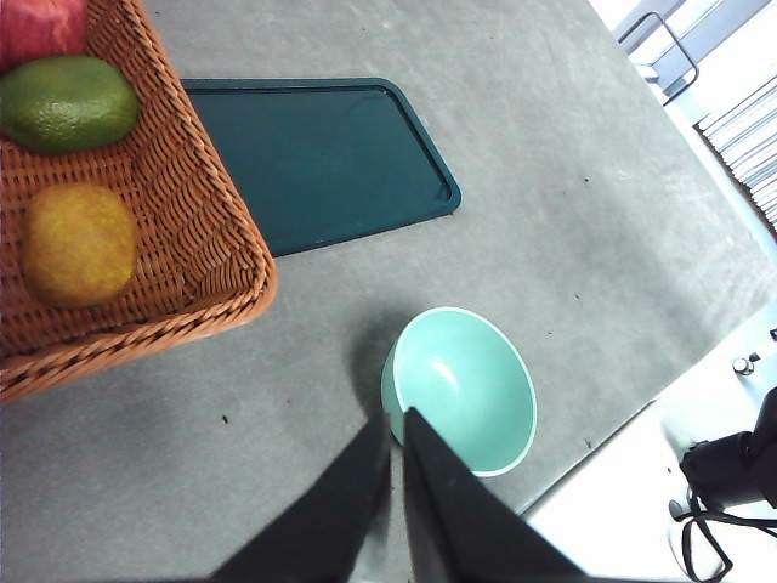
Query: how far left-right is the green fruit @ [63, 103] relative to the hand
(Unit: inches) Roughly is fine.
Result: 8 in to the left
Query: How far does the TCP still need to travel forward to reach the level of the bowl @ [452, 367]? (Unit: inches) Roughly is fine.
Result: around 11 in
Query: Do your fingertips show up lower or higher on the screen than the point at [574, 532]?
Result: higher
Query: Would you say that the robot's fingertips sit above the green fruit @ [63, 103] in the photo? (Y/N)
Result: N
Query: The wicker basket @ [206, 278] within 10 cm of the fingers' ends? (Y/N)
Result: N
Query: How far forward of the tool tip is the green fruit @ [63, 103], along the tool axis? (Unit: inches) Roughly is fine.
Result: around 9 in
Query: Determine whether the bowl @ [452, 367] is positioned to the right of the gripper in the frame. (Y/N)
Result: Y
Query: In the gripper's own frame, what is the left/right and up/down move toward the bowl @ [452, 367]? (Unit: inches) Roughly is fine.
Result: 2 in to the right, 5 in down
